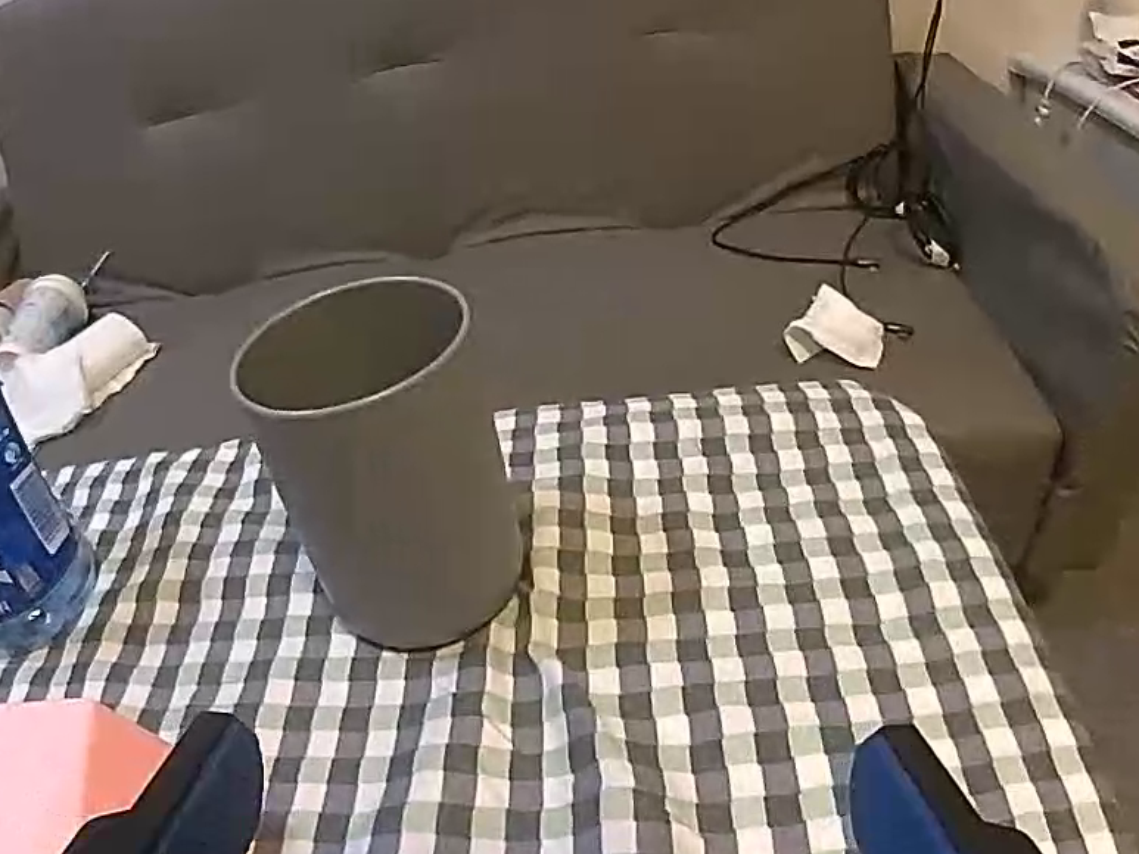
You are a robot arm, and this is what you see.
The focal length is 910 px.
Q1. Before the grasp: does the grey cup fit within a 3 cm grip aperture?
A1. nope

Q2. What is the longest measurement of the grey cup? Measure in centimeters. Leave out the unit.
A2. 11.7

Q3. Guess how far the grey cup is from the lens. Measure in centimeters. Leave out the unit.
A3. 24.8

